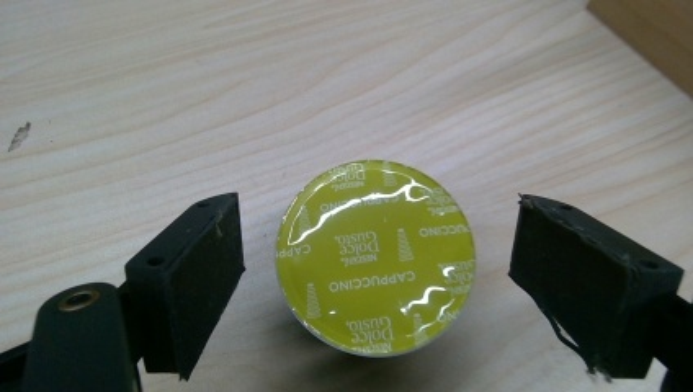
For the yellow-green coffee capsule, the width is 5 centimetres.
Between the pale wooden table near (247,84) and the yellow-green coffee capsule, the more distant from the lens is the pale wooden table.
